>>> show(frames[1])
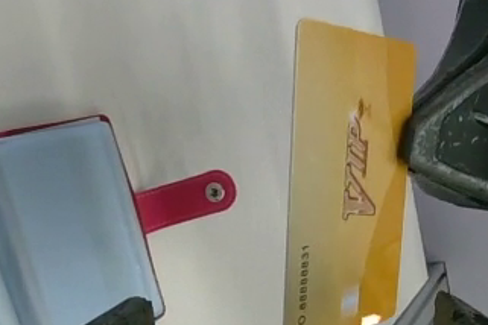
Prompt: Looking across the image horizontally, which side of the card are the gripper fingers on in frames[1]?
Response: left

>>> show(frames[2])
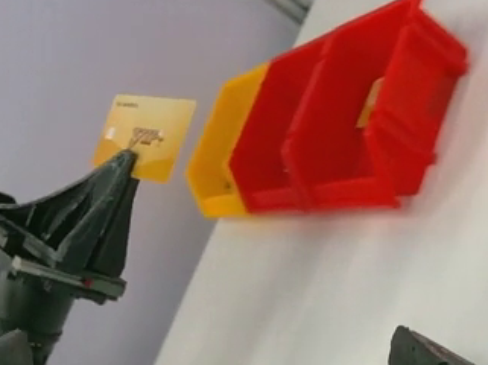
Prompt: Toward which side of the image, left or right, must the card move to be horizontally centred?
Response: right

